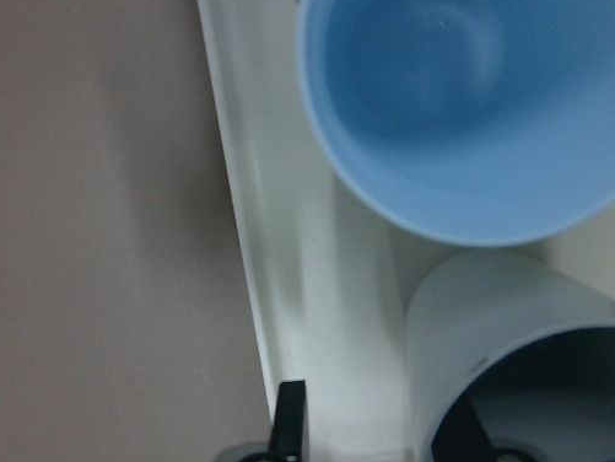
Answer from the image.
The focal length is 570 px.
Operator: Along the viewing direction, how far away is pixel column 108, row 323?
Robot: ~211 millimetres
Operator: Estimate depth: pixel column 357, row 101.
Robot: ~178 millimetres
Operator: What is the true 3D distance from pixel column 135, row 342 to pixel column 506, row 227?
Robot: ~149 millimetres
